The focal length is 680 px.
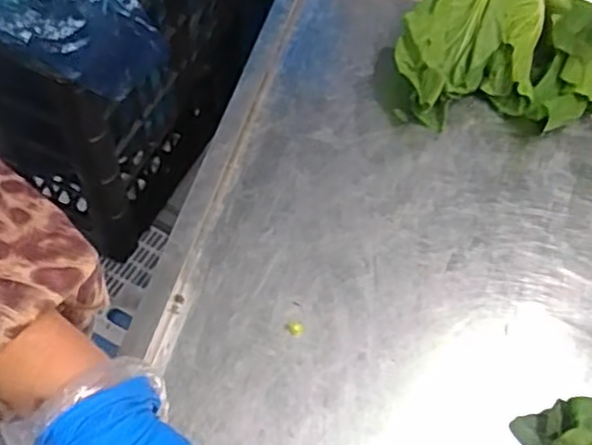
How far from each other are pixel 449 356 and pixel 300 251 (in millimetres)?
132

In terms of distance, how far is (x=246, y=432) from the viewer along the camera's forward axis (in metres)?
0.432

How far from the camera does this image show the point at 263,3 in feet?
2.727

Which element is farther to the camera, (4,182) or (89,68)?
(89,68)

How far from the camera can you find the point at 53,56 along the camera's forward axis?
0.499 metres

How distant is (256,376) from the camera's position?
45.2 cm

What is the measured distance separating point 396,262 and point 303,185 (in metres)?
0.097

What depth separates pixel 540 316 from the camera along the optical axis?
0.489 meters

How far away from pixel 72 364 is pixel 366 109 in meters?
0.364

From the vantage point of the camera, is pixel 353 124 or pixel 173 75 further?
pixel 173 75

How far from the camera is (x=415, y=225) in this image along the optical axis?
0.524m

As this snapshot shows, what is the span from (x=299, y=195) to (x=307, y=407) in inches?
6.67

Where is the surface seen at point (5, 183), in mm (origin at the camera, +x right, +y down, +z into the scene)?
(-153, -20, 360)

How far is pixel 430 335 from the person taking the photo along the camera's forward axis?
1.563ft

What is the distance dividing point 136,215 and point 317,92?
30.2 cm

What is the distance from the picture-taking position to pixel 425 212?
531 mm

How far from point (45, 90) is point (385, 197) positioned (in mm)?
298

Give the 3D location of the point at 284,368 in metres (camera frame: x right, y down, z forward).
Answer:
(-0.008, 0.100, 0.457)

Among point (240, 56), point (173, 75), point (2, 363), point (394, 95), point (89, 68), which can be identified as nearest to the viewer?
point (2, 363)

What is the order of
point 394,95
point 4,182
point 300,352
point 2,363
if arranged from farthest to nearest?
1. point 394,95
2. point 300,352
3. point 4,182
4. point 2,363

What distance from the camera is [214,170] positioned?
516 millimetres

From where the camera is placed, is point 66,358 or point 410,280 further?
point 410,280

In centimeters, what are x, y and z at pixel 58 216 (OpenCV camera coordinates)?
(-12.1, -0.3, 34.6)
